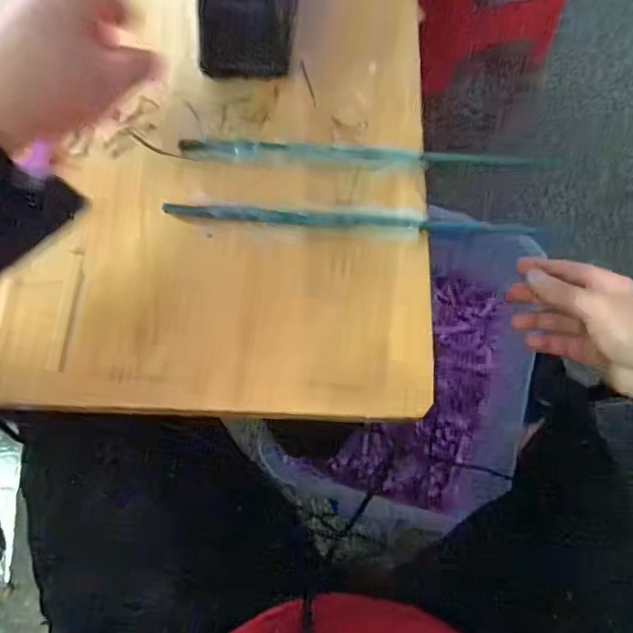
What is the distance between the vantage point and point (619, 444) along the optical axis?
1.245ft

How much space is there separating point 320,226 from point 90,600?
345 mm

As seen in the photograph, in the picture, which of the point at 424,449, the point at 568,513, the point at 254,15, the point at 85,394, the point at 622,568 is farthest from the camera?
the point at 424,449

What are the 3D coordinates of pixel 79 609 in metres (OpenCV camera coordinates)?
(-0.185, 0.228, 0.407)

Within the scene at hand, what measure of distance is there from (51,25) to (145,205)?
0.10m

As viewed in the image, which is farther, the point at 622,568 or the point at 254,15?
the point at 622,568

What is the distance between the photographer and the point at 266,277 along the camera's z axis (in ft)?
0.99

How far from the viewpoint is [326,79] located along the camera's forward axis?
1.181 feet

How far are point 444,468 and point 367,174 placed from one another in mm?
618

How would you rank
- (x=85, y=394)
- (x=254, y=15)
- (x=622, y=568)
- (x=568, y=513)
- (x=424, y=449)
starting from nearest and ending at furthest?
(x=85, y=394) < (x=254, y=15) < (x=622, y=568) < (x=568, y=513) < (x=424, y=449)

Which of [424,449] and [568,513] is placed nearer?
[568,513]

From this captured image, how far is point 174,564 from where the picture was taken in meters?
0.45

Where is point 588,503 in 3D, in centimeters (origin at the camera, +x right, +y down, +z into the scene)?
(20.5, 14.1, 39.4)

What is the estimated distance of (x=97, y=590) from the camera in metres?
0.41

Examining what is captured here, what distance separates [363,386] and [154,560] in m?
0.28

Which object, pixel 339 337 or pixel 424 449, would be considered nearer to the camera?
pixel 339 337

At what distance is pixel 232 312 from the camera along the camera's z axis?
11.60 inches

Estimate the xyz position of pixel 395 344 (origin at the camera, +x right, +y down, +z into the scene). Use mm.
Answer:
(44, 16, 292)

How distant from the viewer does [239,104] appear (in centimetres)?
34.9

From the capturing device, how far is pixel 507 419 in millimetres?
843

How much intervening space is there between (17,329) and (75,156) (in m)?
0.12

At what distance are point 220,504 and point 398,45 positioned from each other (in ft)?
1.33

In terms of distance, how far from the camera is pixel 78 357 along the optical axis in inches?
11.28
